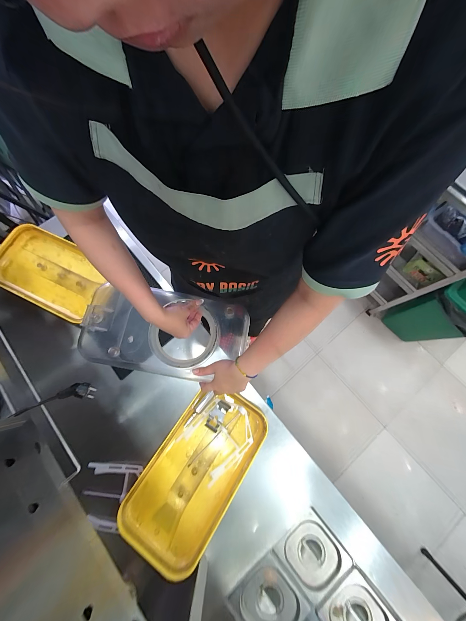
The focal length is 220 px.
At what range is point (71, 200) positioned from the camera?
0.29 metres

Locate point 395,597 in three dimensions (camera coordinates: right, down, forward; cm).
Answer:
(43.6, 76.9, 59.3)

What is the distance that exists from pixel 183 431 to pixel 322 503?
45.3cm

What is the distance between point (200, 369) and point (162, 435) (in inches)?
14.06

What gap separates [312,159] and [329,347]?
1.53 m

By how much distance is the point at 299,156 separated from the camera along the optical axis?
0.17m

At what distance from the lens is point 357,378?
1545 mm

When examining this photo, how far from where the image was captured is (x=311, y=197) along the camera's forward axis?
193mm

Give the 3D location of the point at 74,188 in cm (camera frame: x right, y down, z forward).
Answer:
(-20.0, -15.4, 28.0)

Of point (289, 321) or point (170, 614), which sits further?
point (170, 614)

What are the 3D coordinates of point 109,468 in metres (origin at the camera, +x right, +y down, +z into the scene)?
(-0.372, 0.478, 0.668)

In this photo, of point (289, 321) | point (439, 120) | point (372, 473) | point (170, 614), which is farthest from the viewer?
point (372, 473)

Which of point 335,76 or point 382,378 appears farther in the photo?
point 382,378

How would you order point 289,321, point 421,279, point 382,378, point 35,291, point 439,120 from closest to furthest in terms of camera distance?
point 439,120 < point 289,321 < point 35,291 < point 421,279 < point 382,378

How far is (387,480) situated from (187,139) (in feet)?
6.30

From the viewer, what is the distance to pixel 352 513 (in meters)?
0.64

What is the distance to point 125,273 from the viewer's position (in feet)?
1.26

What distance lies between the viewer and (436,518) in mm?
1266

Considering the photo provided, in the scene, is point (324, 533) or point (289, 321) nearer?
point (289, 321)

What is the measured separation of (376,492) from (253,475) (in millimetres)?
1199

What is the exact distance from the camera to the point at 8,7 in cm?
13.7

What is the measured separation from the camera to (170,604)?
23.91 inches

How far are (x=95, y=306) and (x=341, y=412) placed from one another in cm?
145.8
